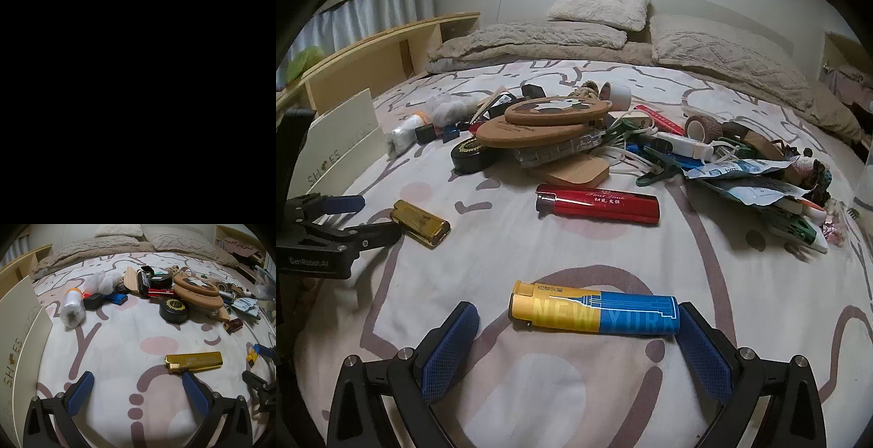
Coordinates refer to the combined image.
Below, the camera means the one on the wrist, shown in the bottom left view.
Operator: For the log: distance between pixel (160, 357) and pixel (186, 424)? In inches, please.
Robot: Somewhere around 3.2 in.
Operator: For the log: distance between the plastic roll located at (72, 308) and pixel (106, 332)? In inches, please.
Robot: Somewhere around 2.7 in.
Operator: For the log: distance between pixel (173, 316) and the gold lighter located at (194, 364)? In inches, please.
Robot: Somewhere around 2.9 in.
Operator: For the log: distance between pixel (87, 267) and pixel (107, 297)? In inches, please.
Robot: Somewhere around 14.7 in.
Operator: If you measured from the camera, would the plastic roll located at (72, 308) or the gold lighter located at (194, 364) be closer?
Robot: Should be the gold lighter.
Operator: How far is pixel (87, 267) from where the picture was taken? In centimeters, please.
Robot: Maybe 36.9 cm.
